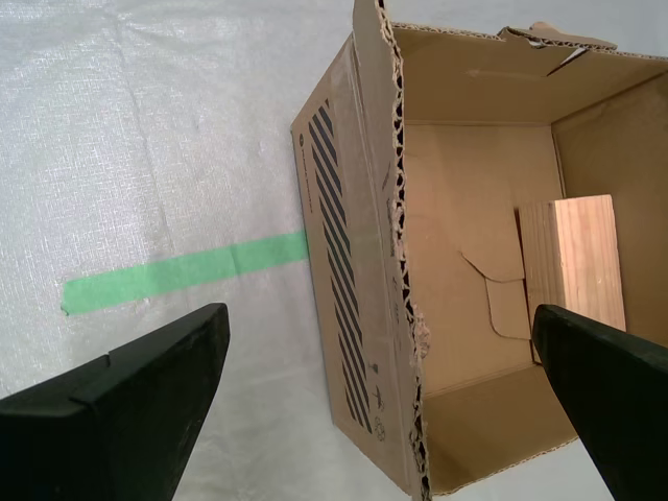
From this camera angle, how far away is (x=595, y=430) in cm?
8.4

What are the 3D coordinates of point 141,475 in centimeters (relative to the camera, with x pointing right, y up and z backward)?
(-3.4, -3.8, -6.9)

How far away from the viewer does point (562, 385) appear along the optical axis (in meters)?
0.09

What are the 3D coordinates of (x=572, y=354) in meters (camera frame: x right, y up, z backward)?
(0.051, -0.022, -0.090)

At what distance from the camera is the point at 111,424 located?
6.1cm

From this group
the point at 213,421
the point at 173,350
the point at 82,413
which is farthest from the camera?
the point at 213,421

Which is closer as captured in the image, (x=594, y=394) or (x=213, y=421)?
(x=594, y=394)

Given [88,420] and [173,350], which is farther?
[173,350]

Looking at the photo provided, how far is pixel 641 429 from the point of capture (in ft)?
0.24

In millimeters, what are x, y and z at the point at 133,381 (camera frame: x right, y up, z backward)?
(-34, -21, -66)

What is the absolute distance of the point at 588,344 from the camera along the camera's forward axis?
0.09m

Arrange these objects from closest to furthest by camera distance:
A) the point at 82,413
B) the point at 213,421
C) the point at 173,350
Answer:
the point at 82,413 → the point at 173,350 → the point at 213,421

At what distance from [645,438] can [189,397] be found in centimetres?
8.6

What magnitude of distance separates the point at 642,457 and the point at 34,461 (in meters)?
0.09

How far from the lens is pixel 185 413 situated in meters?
0.08

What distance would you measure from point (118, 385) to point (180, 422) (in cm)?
2.3

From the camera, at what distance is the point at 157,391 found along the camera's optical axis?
7.3cm

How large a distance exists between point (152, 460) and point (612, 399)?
8.7 centimetres

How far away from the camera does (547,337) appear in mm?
100

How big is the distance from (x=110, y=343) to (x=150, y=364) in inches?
7.16

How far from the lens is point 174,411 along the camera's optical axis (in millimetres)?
79
